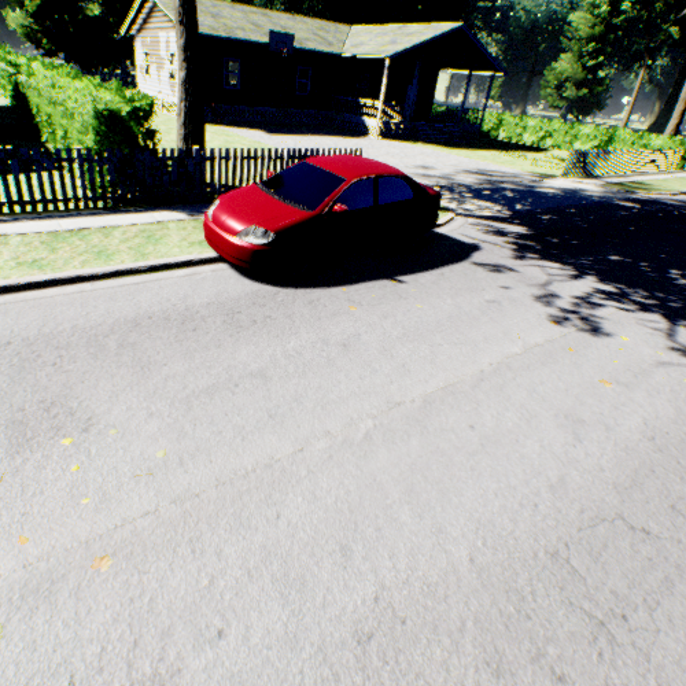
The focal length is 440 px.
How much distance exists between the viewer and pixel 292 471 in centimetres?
385

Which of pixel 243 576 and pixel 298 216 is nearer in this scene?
pixel 243 576

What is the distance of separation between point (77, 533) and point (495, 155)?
27884 mm

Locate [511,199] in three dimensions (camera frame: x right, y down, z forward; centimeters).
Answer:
(551, -480, 1470)

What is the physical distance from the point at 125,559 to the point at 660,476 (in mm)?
4705

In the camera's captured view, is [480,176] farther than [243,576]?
Yes

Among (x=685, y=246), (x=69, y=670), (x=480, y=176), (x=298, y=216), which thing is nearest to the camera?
(x=69, y=670)

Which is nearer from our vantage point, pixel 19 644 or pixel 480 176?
pixel 19 644

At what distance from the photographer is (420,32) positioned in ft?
86.0

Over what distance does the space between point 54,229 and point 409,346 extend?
22.0ft

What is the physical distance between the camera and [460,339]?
6.24 metres

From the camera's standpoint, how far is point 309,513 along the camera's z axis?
353cm

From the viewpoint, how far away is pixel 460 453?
14.3 feet

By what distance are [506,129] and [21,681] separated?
4043 cm

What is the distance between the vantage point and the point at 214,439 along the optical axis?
4.01 meters

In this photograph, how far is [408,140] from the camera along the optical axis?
27.8 m

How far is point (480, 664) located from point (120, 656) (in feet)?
6.94

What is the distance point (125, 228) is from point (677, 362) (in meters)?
9.24

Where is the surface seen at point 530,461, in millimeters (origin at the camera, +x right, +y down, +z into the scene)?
(1744, 1098, 4408)

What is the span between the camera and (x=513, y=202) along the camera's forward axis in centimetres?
1443

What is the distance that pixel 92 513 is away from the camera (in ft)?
10.6

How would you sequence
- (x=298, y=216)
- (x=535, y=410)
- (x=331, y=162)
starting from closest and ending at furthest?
(x=535, y=410), (x=298, y=216), (x=331, y=162)

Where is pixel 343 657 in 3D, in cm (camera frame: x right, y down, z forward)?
(-1, 184, 276)
